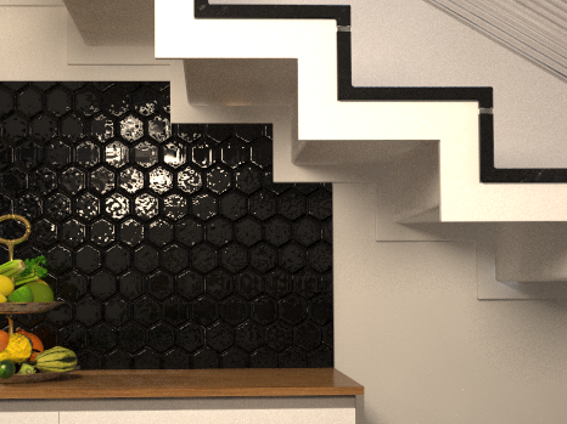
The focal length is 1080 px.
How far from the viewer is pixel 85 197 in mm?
3057

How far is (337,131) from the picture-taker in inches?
87.8

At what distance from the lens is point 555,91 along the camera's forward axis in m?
3.19

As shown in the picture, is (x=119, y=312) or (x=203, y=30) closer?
(x=203, y=30)

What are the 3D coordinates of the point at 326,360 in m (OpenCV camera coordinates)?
(0.12, 0.42, 3.07)

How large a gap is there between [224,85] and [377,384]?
3.20ft

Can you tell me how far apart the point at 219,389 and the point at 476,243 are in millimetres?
1028

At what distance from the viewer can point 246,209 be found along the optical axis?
3086mm

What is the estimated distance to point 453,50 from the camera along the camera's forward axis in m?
3.18

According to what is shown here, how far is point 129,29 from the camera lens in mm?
2893

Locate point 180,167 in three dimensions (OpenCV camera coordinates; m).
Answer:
(-0.29, -0.13, 3.08)

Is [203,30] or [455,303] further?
[455,303]

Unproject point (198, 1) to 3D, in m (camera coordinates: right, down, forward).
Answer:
(-0.17, -0.43, 2.22)

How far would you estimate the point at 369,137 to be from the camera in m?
2.23

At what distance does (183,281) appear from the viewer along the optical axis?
3058mm

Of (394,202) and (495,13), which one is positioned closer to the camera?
(495,13)

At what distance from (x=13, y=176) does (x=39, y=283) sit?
48 cm

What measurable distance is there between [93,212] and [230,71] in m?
0.70

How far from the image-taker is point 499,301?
3136mm

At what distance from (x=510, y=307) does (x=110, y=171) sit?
1.22 m

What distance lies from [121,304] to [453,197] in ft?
3.87
